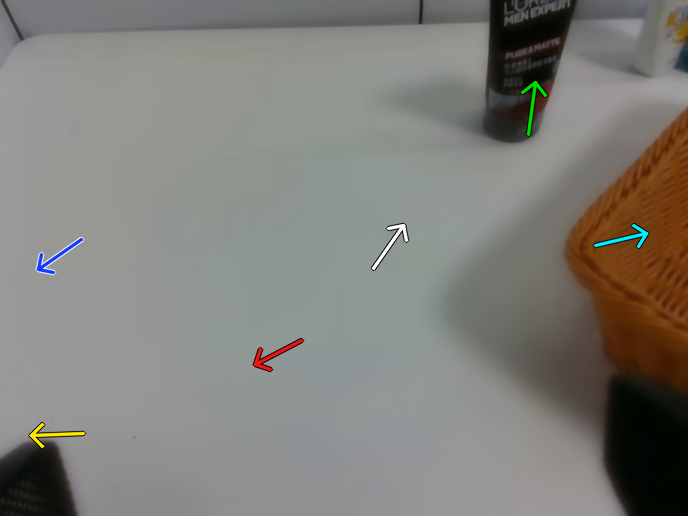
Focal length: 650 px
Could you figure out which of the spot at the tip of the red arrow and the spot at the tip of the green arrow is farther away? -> the spot at the tip of the green arrow
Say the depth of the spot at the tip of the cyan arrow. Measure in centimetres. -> 44.2 cm
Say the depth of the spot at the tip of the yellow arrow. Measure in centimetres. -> 40.5 cm
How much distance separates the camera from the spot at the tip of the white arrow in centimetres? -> 51.3 cm
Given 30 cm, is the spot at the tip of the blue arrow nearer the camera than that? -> no
